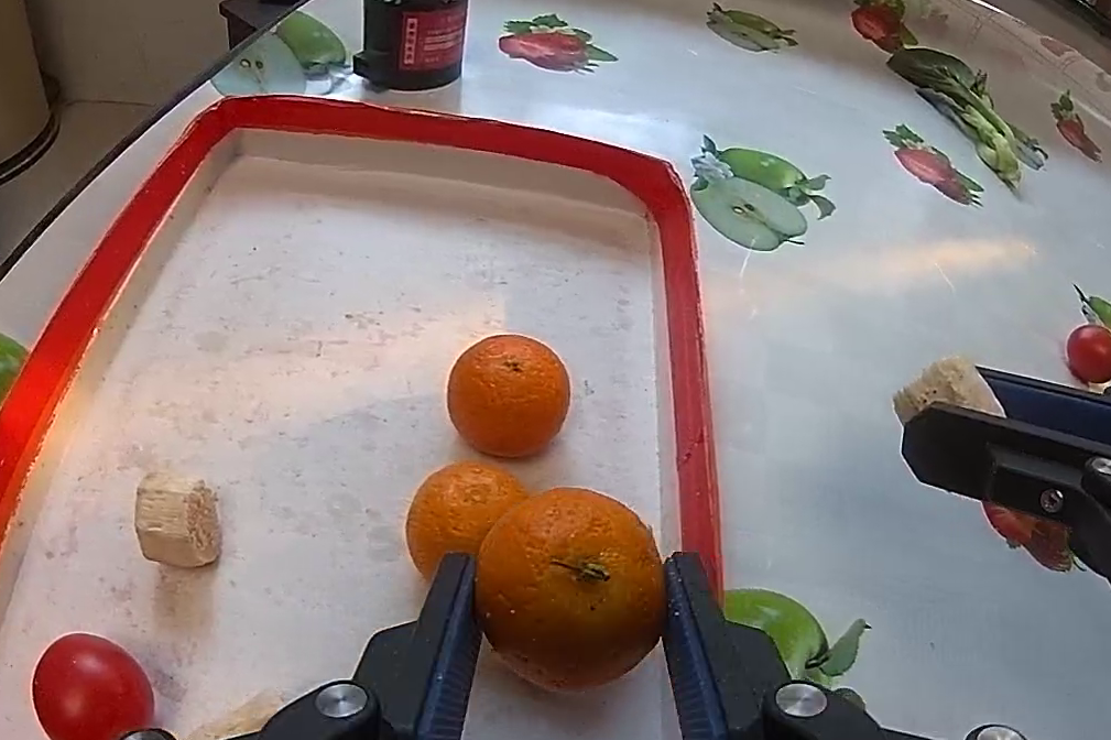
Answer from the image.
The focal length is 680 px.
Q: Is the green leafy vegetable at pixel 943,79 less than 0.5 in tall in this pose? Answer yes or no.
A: no
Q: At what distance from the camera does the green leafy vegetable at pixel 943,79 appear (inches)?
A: approx. 18.7 in
